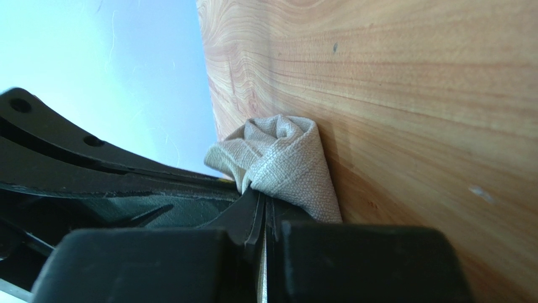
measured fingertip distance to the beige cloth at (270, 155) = 49 mm
